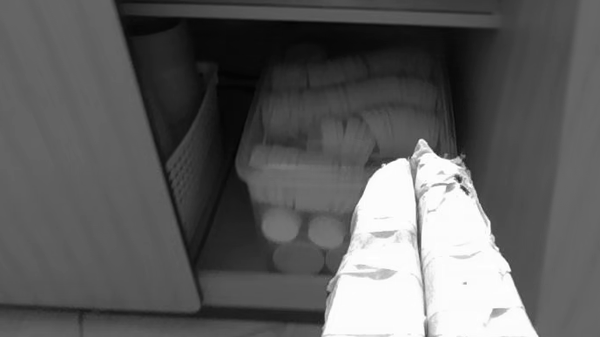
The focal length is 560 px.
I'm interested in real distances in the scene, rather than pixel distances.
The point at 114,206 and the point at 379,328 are 28.0 inches apart.
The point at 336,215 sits 31.2 inches from the camera.
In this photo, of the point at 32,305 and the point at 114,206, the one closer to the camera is the point at 114,206.
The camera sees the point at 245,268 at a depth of 34.4 inches.
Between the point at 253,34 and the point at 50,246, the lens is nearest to the point at 50,246.
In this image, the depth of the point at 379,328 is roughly 3.2 inches.
